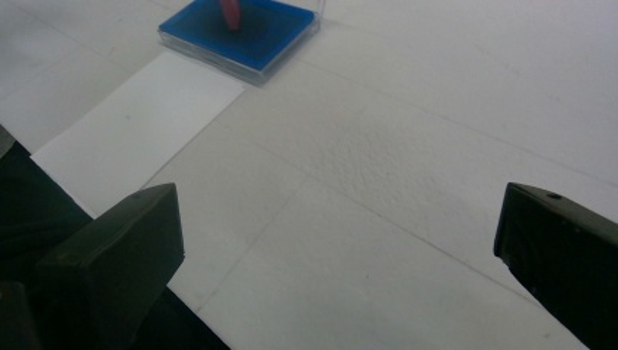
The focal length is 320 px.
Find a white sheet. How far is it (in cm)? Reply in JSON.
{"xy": [101, 159], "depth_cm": 24.6}
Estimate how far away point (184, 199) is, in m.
0.218
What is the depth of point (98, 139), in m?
0.259
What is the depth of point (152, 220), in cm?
7.5
